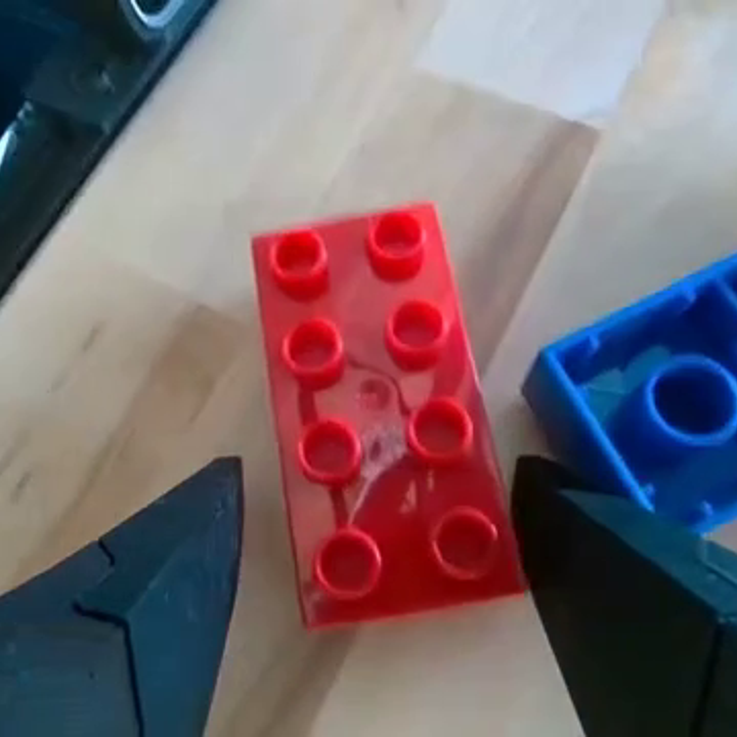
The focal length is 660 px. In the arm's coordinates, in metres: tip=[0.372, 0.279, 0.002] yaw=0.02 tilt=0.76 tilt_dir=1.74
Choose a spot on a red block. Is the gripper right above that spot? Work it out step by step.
Red block: pixel (404, 543)
Spot straight below the gripper: (389, 483)
Error right in the image ≈ 0.003 m
Error up in the image ≈ -0.012 m
Image right, in the arm's axes = (cos(yaw), sin(yaw)) = (cos(0.02), sin(0.02)) = (1.000, 0.020)
Image up, in the arm's axes = (-sin(yaw), cos(yaw)) = (-0.020, 1.000)
Move = error right × image right + error up × image up = 0.003 × (1.000, 0.020) + (-0.012) × (-0.020, 1.000) = (0.003, -0.012) m
Target = tip + move = (0.372, 0.279) + (0.003, -0.012) = (0.375, 0.267) m
Distance to move = √(0.003² + (-0.012)²) = 0.012 m
Lined up (within 0.02 m)? 0.012 < 0.02, so yes
